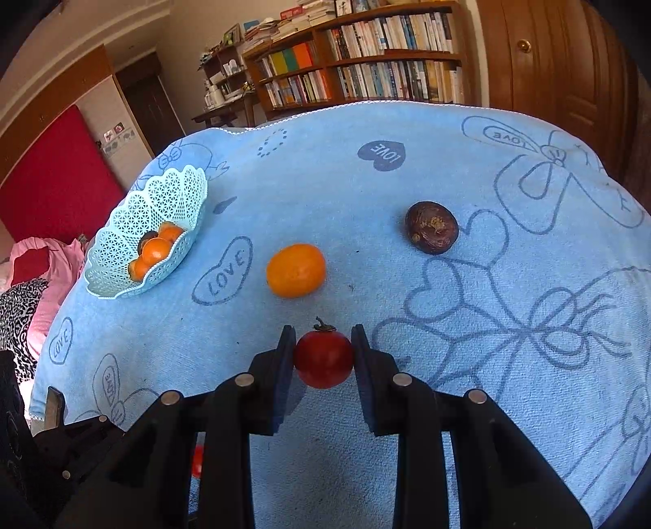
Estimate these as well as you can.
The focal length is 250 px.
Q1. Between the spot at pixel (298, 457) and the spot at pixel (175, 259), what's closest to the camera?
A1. The spot at pixel (298, 457).

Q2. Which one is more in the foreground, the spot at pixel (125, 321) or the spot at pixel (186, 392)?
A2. The spot at pixel (186, 392).

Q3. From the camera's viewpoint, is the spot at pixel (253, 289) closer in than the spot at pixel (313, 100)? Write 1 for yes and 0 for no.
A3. 1

